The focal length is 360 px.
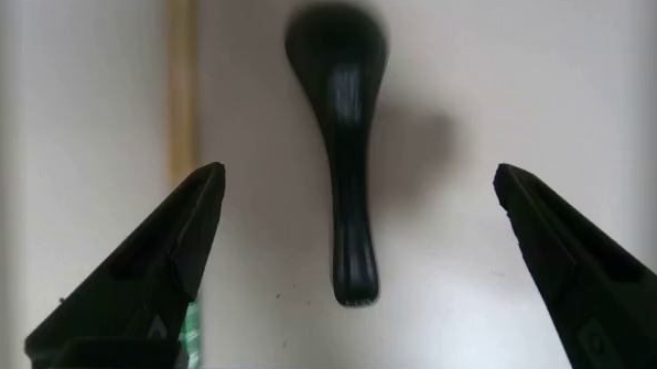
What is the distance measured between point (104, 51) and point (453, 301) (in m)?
0.214

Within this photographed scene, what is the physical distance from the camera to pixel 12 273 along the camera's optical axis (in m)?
0.178

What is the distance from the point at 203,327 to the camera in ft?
0.618

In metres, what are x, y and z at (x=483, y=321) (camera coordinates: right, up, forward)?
(0.082, -0.072, 0.189)

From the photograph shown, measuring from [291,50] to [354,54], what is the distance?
0.031 meters

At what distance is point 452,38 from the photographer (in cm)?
17.5

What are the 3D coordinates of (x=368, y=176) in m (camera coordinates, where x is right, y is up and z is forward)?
(0.020, 0.004, 0.181)

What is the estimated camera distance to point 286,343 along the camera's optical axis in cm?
19.1

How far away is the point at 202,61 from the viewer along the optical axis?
176 millimetres

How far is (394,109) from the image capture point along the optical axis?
178 millimetres

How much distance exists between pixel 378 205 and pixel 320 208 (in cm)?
3.0

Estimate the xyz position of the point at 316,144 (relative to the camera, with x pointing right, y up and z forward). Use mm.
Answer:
(-6, 20, 180)

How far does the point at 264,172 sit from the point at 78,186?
0.091m

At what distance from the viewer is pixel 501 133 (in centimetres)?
18.2

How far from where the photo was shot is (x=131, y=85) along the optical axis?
17.6 cm

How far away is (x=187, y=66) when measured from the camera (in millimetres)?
177

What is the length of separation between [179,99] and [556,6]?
19.1 centimetres

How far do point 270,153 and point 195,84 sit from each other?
0.164 ft
